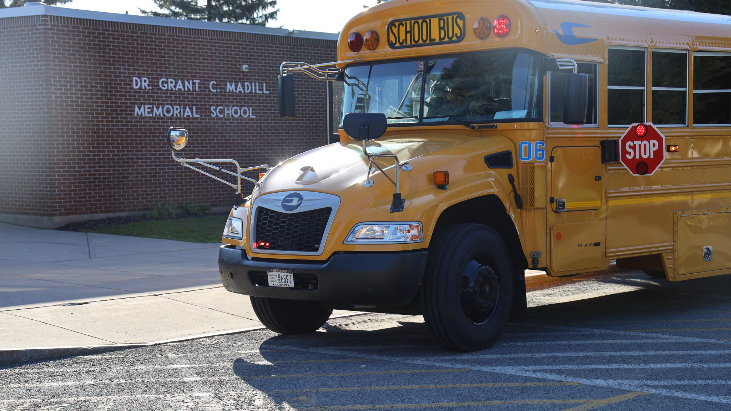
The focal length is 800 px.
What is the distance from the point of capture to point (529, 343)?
6.57 m

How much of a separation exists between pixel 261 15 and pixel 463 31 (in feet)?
116

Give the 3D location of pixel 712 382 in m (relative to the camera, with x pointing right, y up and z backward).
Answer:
(2.29, -1.17, -5.26)

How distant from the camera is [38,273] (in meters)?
9.85

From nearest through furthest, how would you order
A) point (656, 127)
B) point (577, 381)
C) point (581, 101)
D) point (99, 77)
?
1. point (577, 381)
2. point (581, 101)
3. point (656, 127)
4. point (99, 77)

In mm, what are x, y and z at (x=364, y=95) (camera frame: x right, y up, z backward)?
(-5, 1023, -7387)

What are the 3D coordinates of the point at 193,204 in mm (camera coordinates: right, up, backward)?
(-3654, 27, -16953)

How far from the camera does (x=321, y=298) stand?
5746 mm

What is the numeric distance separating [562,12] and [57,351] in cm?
504

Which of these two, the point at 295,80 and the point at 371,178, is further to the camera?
the point at 295,80

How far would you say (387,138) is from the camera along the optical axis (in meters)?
6.91

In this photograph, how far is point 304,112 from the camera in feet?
61.8

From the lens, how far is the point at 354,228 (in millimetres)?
5660

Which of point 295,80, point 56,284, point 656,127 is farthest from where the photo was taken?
point 295,80

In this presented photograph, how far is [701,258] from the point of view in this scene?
7.86 m

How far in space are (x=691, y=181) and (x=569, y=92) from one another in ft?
7.30

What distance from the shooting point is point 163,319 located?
7.48 meters

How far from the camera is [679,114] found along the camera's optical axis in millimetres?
7773

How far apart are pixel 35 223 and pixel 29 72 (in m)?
2.85

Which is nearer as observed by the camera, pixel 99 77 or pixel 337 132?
pixel 337 132

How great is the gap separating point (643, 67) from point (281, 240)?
3874 millimetres

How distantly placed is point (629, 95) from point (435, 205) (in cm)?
265
